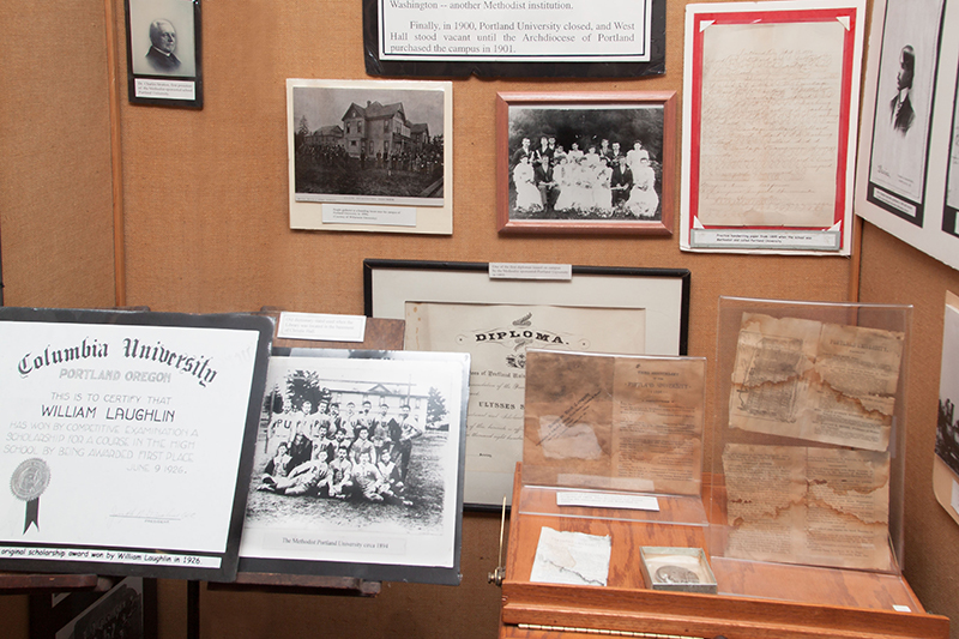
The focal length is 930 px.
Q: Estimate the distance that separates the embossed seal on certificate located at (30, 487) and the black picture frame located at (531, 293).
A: About 2.7 feet
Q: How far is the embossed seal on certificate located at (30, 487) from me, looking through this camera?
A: About 4.1 feet
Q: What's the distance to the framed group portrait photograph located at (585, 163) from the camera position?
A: About 5.1 feet
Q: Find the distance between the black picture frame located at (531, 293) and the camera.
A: About 5.3 feet
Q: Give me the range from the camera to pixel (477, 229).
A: About 5.2 feet
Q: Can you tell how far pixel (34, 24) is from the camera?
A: About 4.7 feet
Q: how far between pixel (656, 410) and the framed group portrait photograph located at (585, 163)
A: About 1.4 feet
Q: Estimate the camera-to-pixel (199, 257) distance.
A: About 5.4 feet
